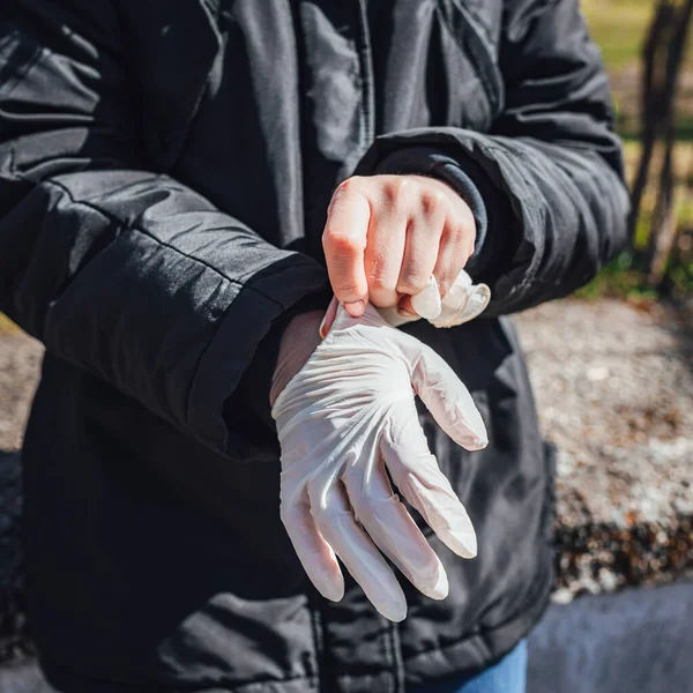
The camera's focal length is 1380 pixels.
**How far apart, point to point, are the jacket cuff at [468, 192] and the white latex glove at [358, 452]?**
207 mm

